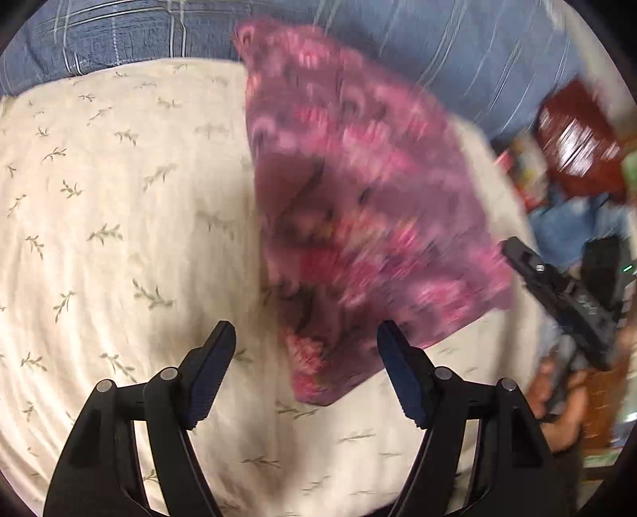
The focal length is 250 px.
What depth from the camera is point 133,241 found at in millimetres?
117

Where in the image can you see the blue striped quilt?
[438,52]
